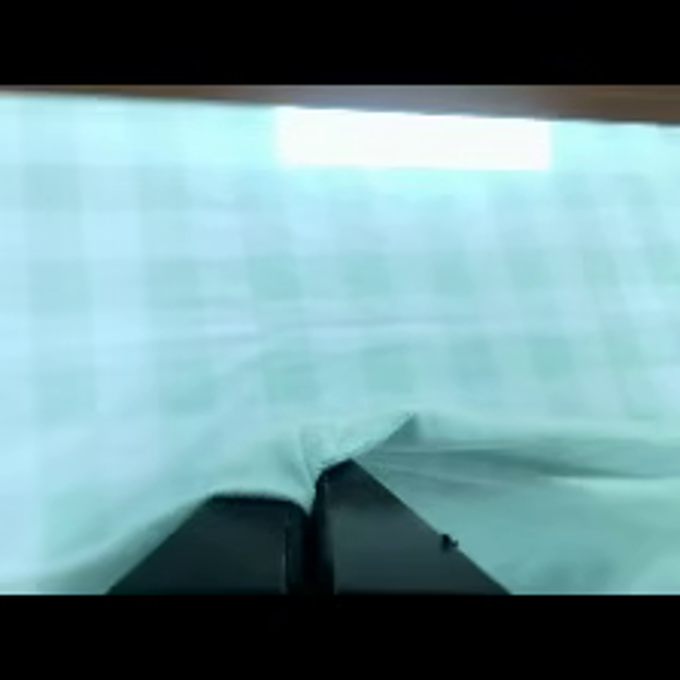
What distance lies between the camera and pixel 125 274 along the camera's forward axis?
1.752ft

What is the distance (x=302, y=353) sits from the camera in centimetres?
55.3

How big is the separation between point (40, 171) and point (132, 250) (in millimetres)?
88

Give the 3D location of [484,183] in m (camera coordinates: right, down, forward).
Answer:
(0.153, -0.154, 0.668)

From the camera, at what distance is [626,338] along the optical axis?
66.0 centimetres

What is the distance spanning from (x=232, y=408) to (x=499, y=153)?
1.199 ft

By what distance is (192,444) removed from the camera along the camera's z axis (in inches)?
19.78

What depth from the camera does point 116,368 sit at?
1.658 feet

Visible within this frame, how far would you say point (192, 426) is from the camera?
0.506 meters

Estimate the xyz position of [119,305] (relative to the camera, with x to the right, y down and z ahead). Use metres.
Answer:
(-0.141, -0.034, 0.524)

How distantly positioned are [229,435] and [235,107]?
281 millimetres

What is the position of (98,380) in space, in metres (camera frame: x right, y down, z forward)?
(-0.149, 0.020, 0.498)

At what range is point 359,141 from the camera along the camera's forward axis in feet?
2.101

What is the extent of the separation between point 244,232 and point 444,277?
0.173 metres

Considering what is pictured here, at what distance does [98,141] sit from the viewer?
56.2cm

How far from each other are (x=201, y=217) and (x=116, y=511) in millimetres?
233

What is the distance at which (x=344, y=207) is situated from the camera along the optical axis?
0.611m

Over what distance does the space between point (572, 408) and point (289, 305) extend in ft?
0.834

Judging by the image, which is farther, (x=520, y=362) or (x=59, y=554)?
(x=520, y=362)

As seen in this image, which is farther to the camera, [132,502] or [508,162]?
[508,162]
